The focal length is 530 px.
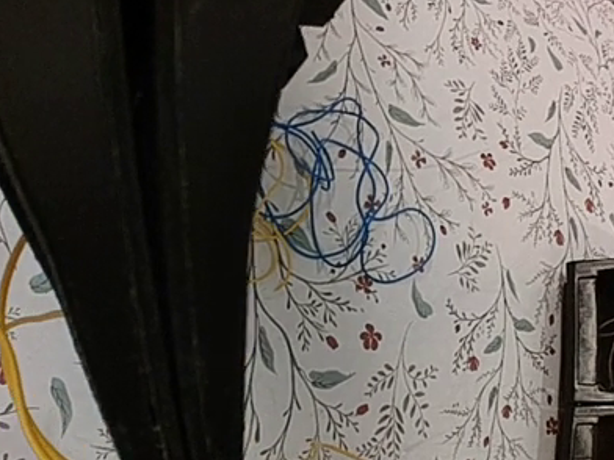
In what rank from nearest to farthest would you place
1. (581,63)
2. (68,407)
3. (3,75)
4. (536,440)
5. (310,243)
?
(3,75)
(68,407)
(310,243)
(536,440)
(581,63)

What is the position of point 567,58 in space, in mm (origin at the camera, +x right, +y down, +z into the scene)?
(311, -201, 561)

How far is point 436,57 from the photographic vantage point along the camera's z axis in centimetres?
44.9

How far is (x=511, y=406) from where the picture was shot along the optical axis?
387 mm

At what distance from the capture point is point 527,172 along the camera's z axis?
18.23 inches

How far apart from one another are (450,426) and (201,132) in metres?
0.358

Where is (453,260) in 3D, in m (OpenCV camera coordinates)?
(0.111, 0.023, 0.396)

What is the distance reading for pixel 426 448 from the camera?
0.345 m

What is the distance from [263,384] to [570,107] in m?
0.450

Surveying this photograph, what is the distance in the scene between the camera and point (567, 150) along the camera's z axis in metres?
0.506

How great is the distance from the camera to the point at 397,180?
391 mm

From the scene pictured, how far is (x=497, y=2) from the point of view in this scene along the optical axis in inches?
20.59

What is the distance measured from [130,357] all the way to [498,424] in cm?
38.9

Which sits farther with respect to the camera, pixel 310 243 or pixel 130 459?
pixel 310 243

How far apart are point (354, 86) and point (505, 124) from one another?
0.537 ft

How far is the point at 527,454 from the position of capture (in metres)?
0.384

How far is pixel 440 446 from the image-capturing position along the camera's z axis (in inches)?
13.80

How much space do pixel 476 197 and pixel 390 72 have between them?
0.124 metres

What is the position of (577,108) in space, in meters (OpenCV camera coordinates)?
(0.304, -0.134, 0.538)

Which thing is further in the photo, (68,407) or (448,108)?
(448,108)

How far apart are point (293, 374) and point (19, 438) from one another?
0.539 feet

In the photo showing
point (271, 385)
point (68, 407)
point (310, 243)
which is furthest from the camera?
point (310, 243)

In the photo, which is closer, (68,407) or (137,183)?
(137,183)
